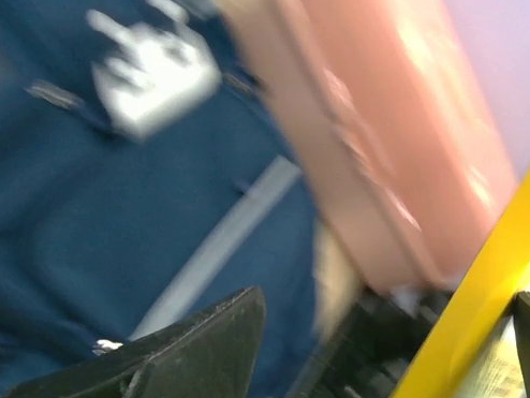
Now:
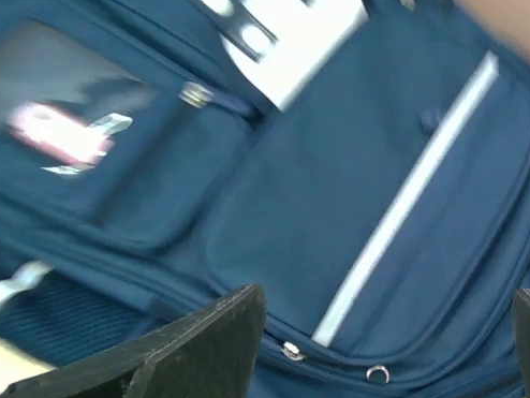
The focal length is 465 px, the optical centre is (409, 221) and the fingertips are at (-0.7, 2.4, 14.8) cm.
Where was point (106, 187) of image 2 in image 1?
out of view
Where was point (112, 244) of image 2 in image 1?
out of view
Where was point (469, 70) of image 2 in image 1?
[270, 161]
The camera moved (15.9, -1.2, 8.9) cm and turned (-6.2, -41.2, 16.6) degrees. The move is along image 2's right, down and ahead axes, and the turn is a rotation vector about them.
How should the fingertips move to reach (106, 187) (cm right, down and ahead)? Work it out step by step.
Same point in image 1: out of view, so can't triangulate
Depth by eye ≈ 27.3 cm
Right of the camera ≈ -18.0 cm
Down from the camera ≈ -2.0 cm
Offset = (right, down, depth) - fingertips = (-18.0, -2.0, 27.3) - (-0.7, 2.4, 14.8) = (-17.3, -4.4, 12.5) cm
Is that point where the fingertips would close? no
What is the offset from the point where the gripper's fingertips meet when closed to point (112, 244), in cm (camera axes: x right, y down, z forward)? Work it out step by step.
Same point in image 1: out of view, so can't triangulate
Depth by eye ≈ 26.4 cm
Right of the camera ≈ -17.1 cm
Down from the camera ≈ 1.3 cm
Offset = (right, down, depth) - fingertips = (-17.1, 1.3, 26.4) - (-0.7, 2.4, 14.8) = (-16.4, -1.1, 11.6) cm
Is that point where the fingertips would close? no
